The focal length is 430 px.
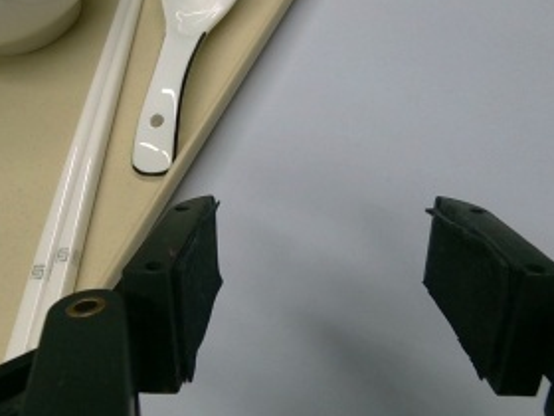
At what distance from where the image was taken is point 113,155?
0.206m

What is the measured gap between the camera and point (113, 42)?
22.4 cm

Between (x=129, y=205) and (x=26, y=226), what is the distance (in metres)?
0.048

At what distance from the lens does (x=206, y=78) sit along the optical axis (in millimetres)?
215

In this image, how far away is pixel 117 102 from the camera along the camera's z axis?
21.5cm

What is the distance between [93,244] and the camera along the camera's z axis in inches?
7.54

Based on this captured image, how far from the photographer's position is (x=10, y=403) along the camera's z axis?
6.6 cm

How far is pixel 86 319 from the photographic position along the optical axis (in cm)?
6.7

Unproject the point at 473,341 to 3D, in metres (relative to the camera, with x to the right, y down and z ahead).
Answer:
(0.037, 0.025, 0.080)

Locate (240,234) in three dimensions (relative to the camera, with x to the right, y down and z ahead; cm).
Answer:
(-1.6, 1.2, 18.7)

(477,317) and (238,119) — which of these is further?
(238,119)

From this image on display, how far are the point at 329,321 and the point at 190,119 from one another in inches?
4.46

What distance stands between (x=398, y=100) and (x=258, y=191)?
0.257 ft

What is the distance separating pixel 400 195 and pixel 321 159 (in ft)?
0.126

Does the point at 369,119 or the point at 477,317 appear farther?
the point at 369,119

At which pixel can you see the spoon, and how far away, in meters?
(179, 56), 0.211 meters

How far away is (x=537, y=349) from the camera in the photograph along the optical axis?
71mm
